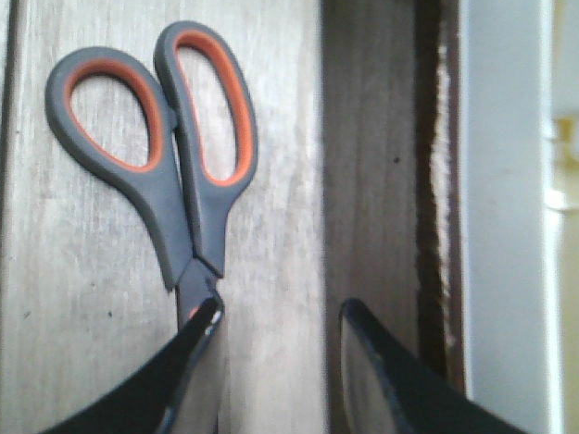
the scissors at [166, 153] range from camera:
0.180 meters
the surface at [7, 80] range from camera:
0.159 meters
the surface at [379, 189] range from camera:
0.260 meters
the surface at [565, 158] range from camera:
0.129 meters
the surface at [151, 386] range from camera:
0.081 meters
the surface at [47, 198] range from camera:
0.164 meters
